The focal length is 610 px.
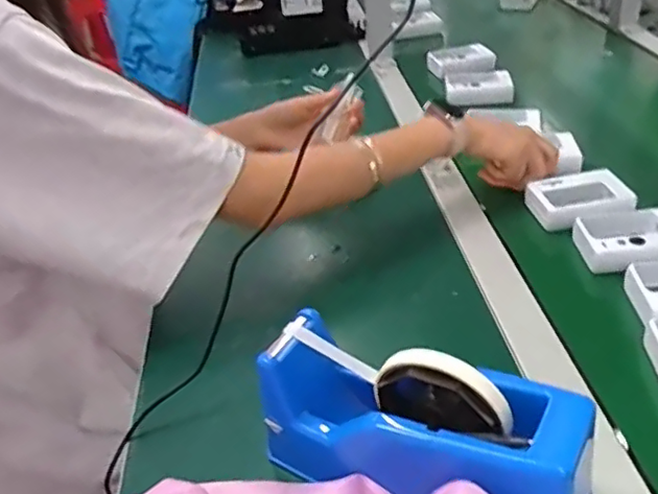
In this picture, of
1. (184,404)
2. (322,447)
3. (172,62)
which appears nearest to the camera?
(322,447)

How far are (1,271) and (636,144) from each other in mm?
1214

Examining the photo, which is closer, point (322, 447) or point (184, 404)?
point (322, 447)

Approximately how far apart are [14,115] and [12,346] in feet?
0.685

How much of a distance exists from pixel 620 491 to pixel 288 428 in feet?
0.696

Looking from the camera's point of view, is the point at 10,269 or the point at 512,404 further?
the point at 10,269

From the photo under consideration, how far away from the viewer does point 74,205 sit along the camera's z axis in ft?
1.661

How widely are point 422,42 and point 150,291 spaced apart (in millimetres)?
874

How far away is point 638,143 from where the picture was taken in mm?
1276

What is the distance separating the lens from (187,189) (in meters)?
0.527

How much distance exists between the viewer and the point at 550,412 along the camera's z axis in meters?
0.315

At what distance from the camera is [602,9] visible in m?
1.199

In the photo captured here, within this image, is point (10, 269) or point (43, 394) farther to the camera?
point (43, 394)

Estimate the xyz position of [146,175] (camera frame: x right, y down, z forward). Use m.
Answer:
(-0.146, -0.056, 0.518)

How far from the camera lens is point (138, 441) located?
46.0 cm

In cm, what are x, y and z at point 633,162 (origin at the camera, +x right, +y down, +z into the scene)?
(65.6, -18.2, 128.9)

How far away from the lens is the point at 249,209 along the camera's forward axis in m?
0.556

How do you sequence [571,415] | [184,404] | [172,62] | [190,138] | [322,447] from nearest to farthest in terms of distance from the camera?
[571,415] < [322,447] < [184,404] < [190,138] < [172,62]

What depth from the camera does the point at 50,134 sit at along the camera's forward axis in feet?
1.604

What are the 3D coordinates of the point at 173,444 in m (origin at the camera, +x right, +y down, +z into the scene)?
(-0.117, 0.151, 0.470)

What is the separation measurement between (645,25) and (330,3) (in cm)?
58.2

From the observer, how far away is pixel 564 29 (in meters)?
1.346

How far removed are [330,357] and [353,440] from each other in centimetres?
5.4
